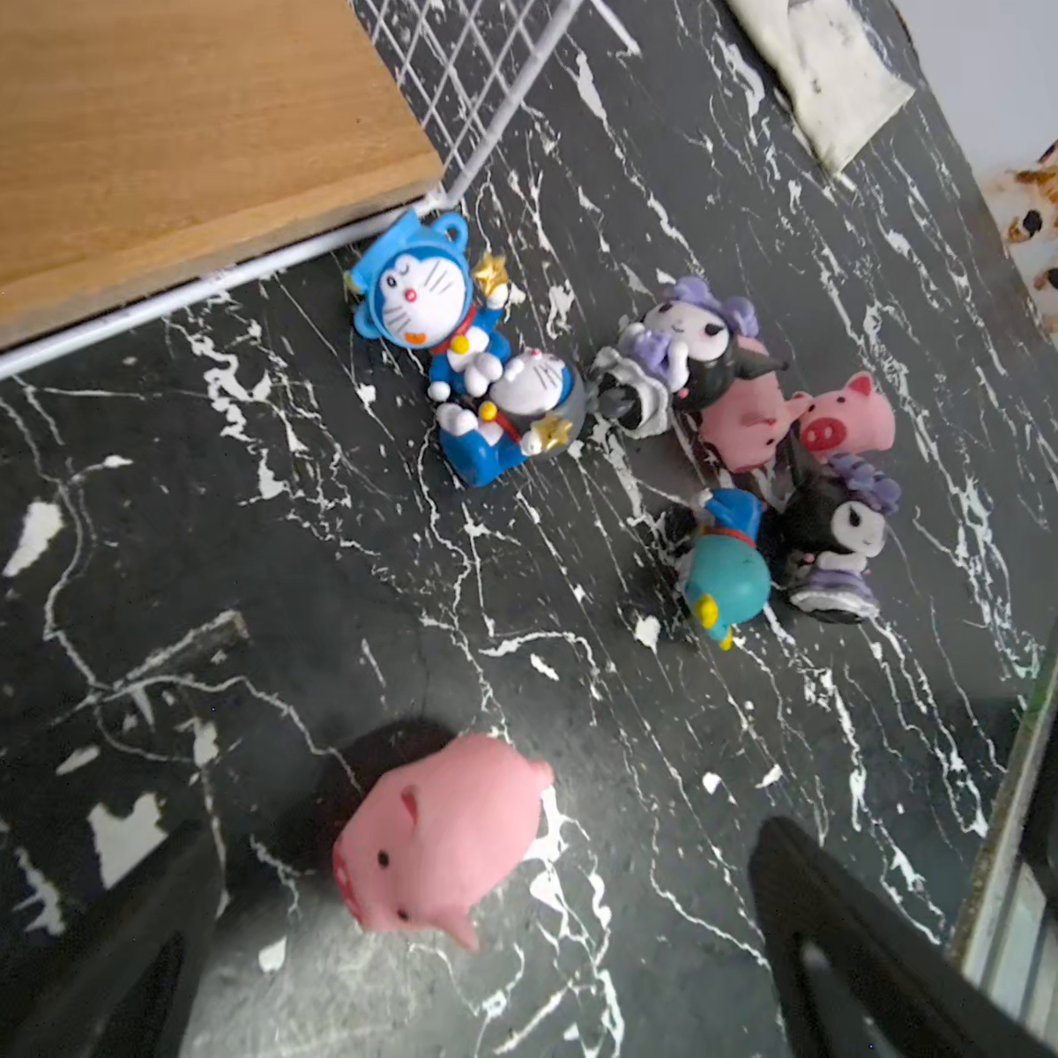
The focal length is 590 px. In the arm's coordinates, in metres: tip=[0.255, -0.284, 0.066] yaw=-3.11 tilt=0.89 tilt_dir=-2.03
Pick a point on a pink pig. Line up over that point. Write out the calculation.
Pink pig: pixel (441, 831)
Going straight down, the gripper lands at: (414, 819)
Error right in the picture: about 0.005 m
Error up in the picture: about -0.002 m
Picture right, in the arm's axes = (cos(yaw), sin(yaw)) = (cos(-3.11), sin(-3.11)) = (-1.000, -0.032)
Picture up, in the arm's axes = (-sin(yaw), cos(yaw)) = (0.032, -1.000)
Move = error right * picture right + error up * picture up = 0.005 * (-1.000, -0.032) + (-0.002) * (0.032, -1.000) = (-0.005, 0.002) m
Goal = tip + move = (0.255, -0.284) + (-0.005, 0.002) = (0.250, -0.282) m
Length of the move = sqrt((-0.005)^2 + 0.002^2) = 0.005 m
Lined up already (within 0.02 m)? 0.005 < 0.02, so yes
